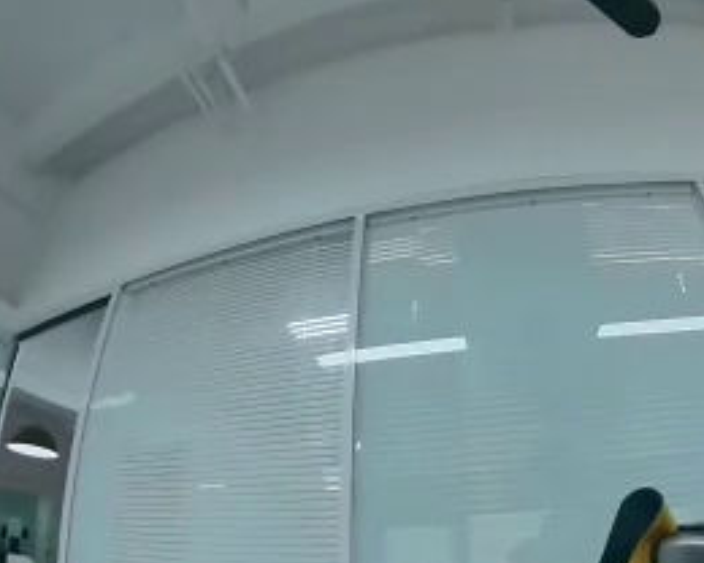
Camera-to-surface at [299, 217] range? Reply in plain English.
From the lens, the surface at [299, 217] is about 1.54 m away.
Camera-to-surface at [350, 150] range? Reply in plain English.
The camera sees the surface at [350, 150] at a depth of 1.69 m.
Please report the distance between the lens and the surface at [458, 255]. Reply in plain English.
The scene depth at the surface at [458, 255] is 1.20 m.
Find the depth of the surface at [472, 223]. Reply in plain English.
The estimated depth of the surface at [472, 223] from the camera is 1.26 m.
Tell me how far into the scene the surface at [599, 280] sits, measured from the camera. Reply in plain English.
Along the camera's viewing axis, the surface at [599, 280] is 0.99 m out.
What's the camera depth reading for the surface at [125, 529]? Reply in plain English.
The surface at [125, 529] sits 1.08 m from the camera.
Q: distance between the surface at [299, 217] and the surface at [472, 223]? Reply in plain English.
The actual distance between the surface at [299, 217] and the surface at [472, 223] is close to 0.61 m.
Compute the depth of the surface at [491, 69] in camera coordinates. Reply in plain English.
The range from the camera to the surface at [491, 69] is 1.77 m.
